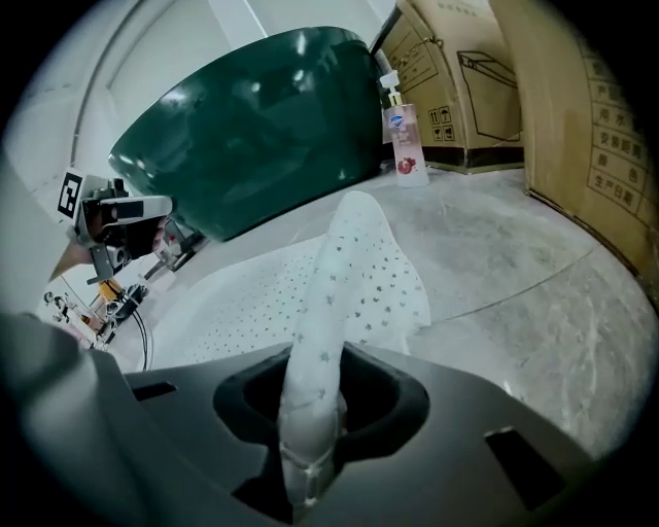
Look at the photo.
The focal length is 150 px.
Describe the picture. A gripper holds a white cloth with a small dark pattern on a grey marbled surface, with a large dark green basin, a pink pump bottle and cardboard boxes behind it.
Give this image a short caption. Gripper lifting a patterned white cloth
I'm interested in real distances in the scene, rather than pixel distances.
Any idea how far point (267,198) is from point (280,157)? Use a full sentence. Between point (267,198) and point (280,157), the distance is 13.7 centimeters.
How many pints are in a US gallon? Eight pints
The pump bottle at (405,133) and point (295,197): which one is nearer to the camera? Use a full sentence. Of the pump bottle at (405,133) and point (295,197), the lower depth value goes to the pump bottle at (405,133).
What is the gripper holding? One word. Cloth
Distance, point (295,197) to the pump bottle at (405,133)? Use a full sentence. Going straight from point (295,197) to the pump bottle at (405,133) covers 37.1 centimeters.
